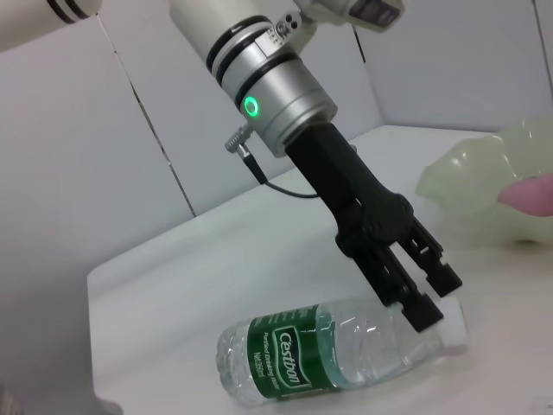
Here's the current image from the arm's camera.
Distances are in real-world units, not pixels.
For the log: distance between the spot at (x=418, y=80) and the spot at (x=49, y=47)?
~579mm
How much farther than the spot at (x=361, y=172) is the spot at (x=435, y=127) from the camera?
~524mm
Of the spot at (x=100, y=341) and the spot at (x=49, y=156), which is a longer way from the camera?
the spot at (x=49, y=156)
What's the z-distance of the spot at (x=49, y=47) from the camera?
~802mm
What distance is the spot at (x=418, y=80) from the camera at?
~856mm
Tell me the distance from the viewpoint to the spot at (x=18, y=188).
~834mm
